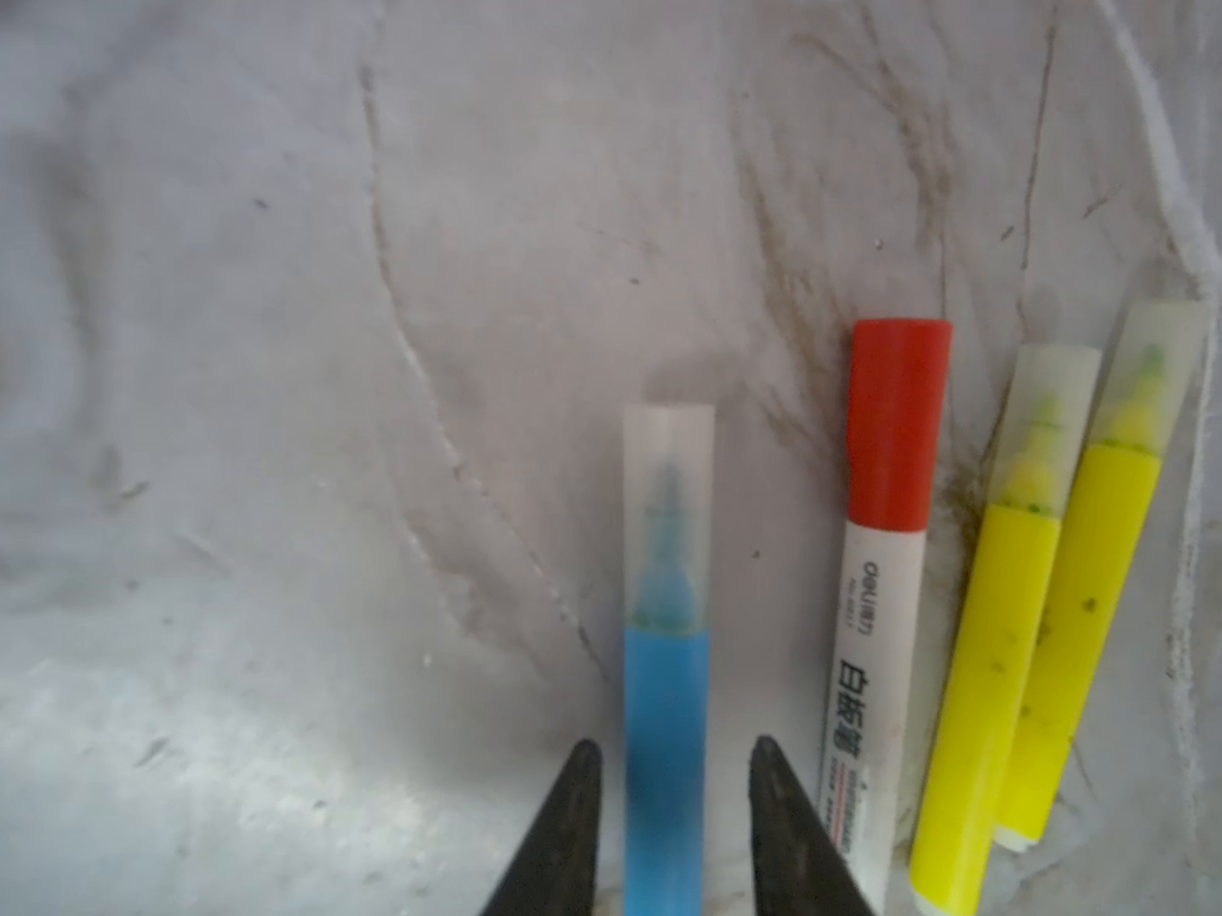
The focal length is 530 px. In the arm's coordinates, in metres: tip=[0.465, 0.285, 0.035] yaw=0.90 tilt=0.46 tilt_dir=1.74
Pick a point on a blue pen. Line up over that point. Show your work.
Blue pen: at (665, 716)
Where the gripper would land: (670, 767)
Error right in the picture ≈ -0.002 m
Error up in the picture ≈ 0.010 m
Picture right, in the arm's axes = (cos(yaw), sin(yaw)) = (cos(0.90), sin(0.90)) = (0.622, 0.783)
Picture up, in the arm's axes = (-sin(yaw), cos(yaw)) = (-0.783, 0.622)
Move = error right * picture right + error up * picture up = -0.002 * (0.622, 0.783) + 0.010 * (-0.783, 0.622) = (-0.009, 0.005) m
New position = tip + move = (0.465, 0.285) + (-0.009, 0.005) = (0.456, 0.290) m
Distance to move = sqrt((-0.009)^2 + 0.005^2) = 0.010 m
Lined up before the move (within 0.02 m)? 0.010 < 0.02, so yes
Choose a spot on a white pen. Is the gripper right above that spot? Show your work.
White pen: at (873, 652)
Where the gripper would land: (670, 767)
Error right in the picture ≈ 0.043 m
Error up in the picture ≈ 0.014 m
Picture right, in the arm's axes = (cos(yaw), sin(yaw)) = (cos(0.90), sin(0.90)) = (0.622, 0.783)
Picture up, in the arm's axes = (-sin(yaw), cos(yaw)) = (-0.783, 0.622)
Move = error right * picture right + error up * picture up = 0.043 * (0.622, 0.783) + 0.014 * (-0.783, 0.622) = (0.016, 0.042) m
New position = tip + move = (0.465, 0.285) + (0.016, 0.042) = (0.481, 0.327) m
Distance to move = sqrt(0.016^2 + 0.042^2) = 0.045 m
Lined up (within 0.02 m)? 0.045 >= 0.02, so no
